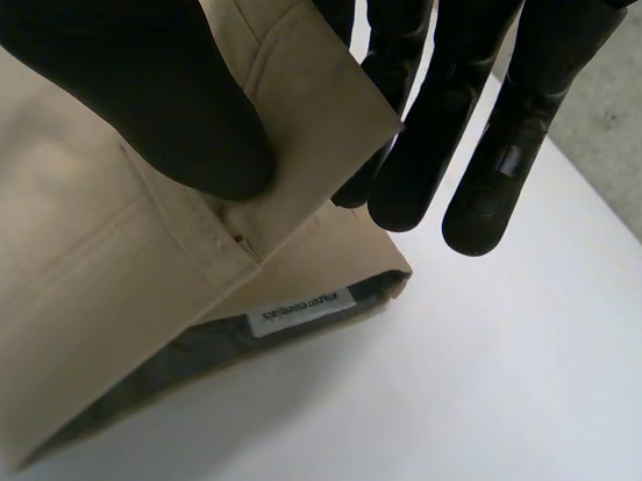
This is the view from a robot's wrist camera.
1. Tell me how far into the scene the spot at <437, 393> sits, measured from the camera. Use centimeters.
Roughly 27.5 cm.
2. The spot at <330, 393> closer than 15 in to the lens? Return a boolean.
True
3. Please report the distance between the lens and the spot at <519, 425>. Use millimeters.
Roughly 294 mm.
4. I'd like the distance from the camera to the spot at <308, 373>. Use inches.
Roughly 9.5 in.
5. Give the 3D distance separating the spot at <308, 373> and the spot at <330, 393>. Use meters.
Roughly 0.016 m.
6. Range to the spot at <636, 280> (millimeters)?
Roughly 539 mm.
